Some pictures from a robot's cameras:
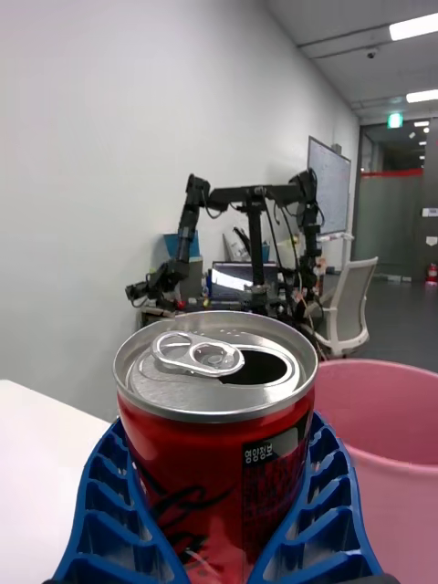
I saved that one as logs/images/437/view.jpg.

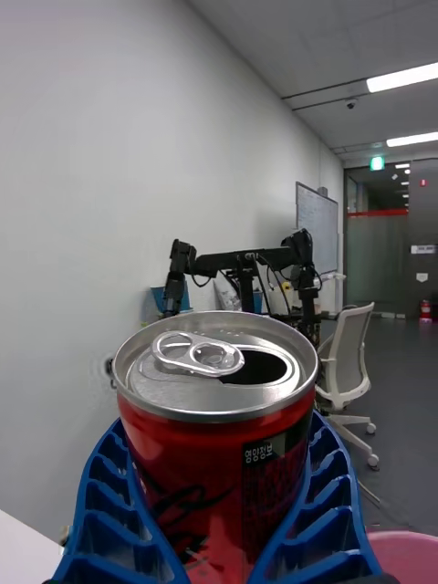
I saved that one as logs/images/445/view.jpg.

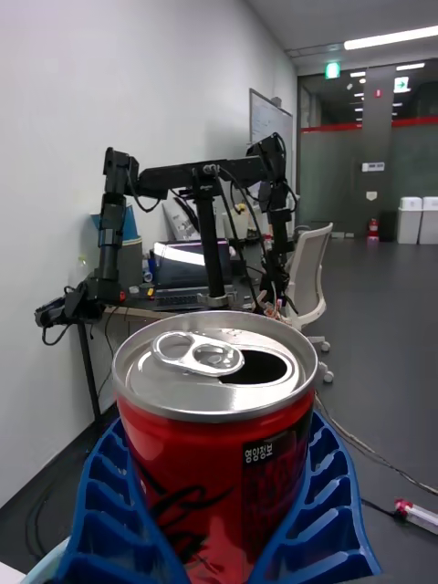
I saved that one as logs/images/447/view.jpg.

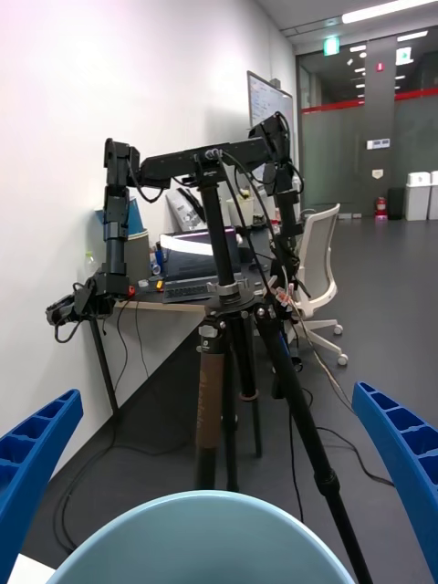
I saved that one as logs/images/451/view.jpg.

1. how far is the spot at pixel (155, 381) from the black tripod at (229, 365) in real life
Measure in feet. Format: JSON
{"estimate_ft": 5.1}
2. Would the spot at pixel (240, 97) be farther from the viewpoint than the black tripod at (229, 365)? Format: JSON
{"estimate": true}
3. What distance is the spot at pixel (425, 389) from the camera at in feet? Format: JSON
{"estimate_ft": 6.2}
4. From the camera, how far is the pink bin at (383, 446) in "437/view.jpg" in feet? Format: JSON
{"estimate_ft": 1.2}
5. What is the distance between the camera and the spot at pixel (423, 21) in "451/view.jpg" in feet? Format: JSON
{"estimate_ft": 16.4}
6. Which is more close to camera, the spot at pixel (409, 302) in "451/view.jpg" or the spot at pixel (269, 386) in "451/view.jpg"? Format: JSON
{"estimate": "spot at pixel (269, 386) in \"451/view.jpg\""}
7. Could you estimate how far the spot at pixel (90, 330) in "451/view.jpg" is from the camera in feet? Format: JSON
{"estimate_ft": 5.5}
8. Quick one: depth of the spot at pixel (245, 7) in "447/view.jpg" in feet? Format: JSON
{"estimate_ft": 11.1}
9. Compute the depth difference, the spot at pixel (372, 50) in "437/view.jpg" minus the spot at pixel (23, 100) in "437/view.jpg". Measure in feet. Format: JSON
{"estimate_ft": 8.0}
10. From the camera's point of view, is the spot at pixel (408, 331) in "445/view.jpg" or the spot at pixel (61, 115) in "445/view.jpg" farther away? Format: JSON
{"estimate": "spot at pixel (408, 331) in \"445/view.jpg\""}
